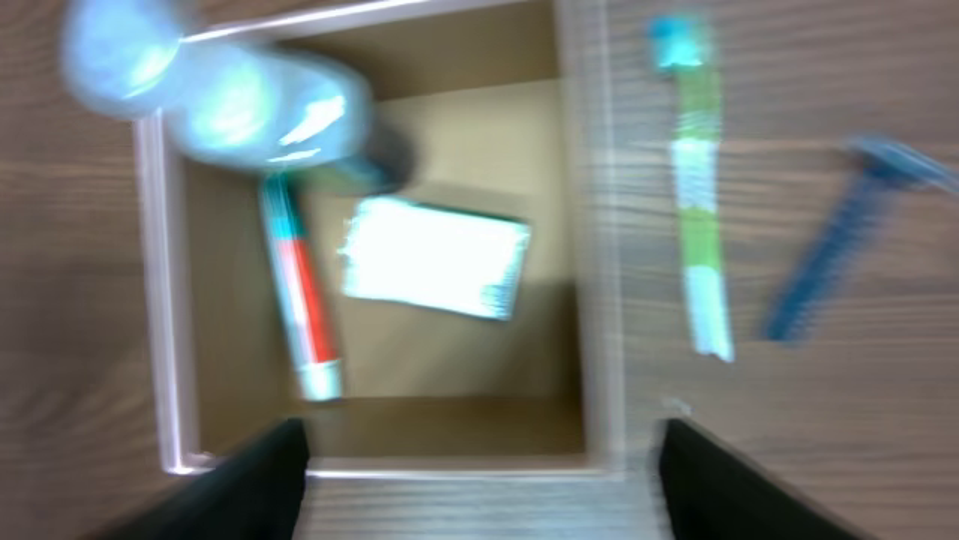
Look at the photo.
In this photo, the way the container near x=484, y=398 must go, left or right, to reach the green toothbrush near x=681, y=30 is right.
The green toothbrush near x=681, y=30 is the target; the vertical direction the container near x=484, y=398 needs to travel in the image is up.
